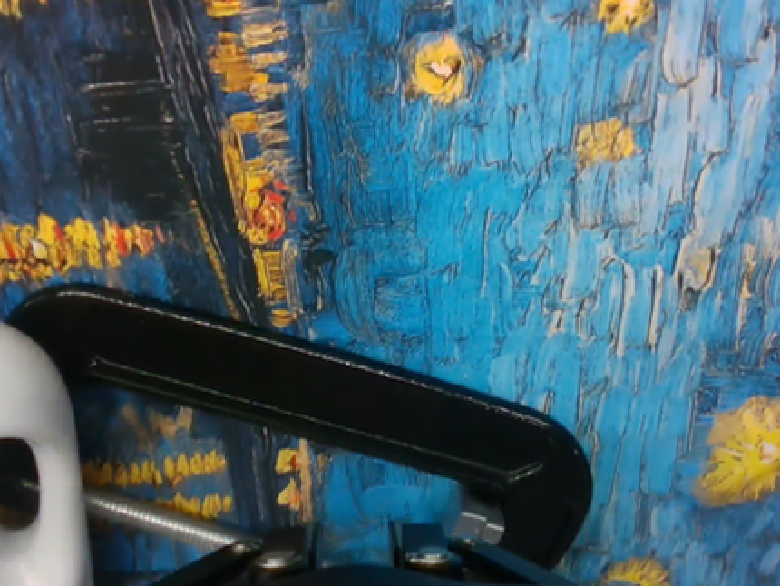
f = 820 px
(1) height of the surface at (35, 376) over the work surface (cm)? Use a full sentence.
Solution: Relative to the work surface, the height of the surface at (35, 376) is 4.7 cm.
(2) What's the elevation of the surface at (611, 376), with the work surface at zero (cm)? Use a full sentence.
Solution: The surface at (611, 376) is 0.0 cm above the work surface.
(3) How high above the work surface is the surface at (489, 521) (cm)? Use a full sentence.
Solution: Measured up from the work surface, the surface at (489, 521) is at 1.6 cm.
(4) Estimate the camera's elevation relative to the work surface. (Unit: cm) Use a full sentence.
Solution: The camera is 32.4 cm above the work surface.
